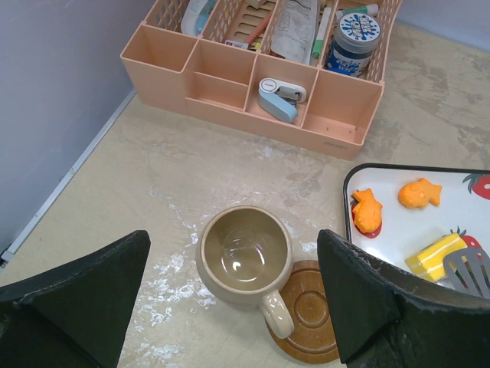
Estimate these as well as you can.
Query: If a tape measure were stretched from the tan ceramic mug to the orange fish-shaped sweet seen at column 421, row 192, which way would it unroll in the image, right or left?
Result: right
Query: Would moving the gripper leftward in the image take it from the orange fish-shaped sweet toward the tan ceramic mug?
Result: yes
